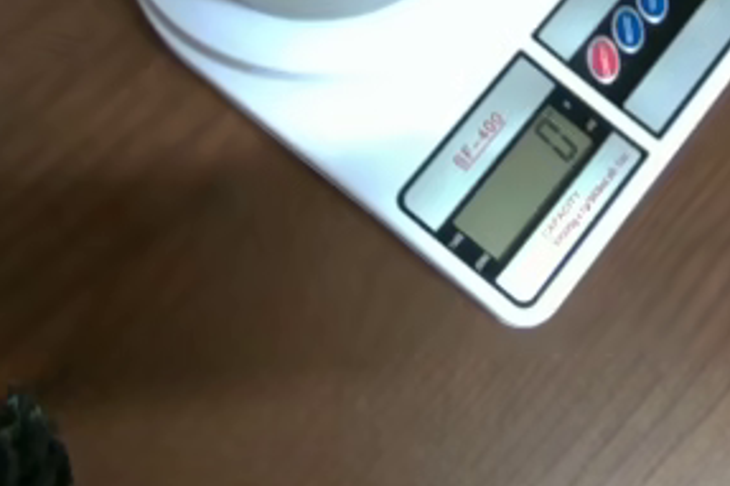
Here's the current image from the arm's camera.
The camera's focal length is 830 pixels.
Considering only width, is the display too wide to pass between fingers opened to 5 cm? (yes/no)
No
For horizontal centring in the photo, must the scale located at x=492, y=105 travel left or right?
left
